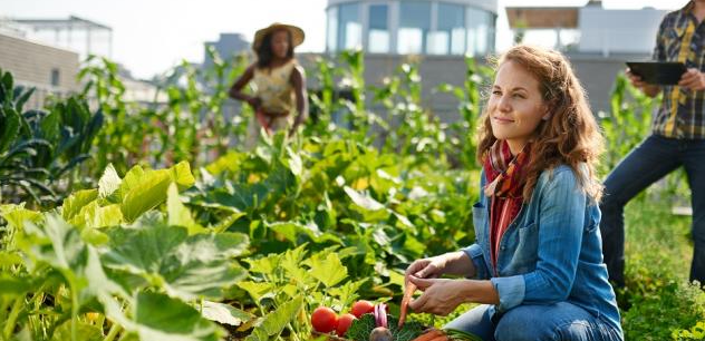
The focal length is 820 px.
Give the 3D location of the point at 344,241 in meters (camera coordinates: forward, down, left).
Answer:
(3.31, 0.29, 0.03)

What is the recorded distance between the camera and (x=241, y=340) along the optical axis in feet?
8.96

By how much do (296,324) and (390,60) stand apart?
1394 centimetres

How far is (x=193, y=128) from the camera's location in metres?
8.86

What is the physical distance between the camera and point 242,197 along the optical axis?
137 inches

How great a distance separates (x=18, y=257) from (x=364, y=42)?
20.8 meters

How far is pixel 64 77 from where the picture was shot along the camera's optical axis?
28.2m

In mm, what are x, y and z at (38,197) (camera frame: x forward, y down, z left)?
(3324, 110, 1261)

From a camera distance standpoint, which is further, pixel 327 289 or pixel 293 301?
pixel 327 289

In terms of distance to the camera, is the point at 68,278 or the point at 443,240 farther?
the point at 443,240

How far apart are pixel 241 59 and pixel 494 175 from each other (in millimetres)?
7779

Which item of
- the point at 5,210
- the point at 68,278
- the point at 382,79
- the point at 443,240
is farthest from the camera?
the point at 382,79

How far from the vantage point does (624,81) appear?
26.4 ft

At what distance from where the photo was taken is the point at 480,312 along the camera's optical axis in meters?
2.52

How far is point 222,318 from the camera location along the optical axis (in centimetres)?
209

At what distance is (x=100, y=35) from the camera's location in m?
28.4

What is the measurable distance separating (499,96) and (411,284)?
0.59 meters

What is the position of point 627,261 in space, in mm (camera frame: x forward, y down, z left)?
(4446, 500, -1513)

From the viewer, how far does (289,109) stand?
6292 mm

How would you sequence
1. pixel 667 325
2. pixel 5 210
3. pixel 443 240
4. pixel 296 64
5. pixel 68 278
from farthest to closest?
pixel 296 64 > pixel 443 240 > pixel 667 325 > pixel 5 210 > pixel 68 278

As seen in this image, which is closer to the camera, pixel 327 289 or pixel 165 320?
pixel 165 320

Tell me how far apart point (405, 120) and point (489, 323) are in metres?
6.18

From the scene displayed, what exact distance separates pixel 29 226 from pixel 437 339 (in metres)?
1.26
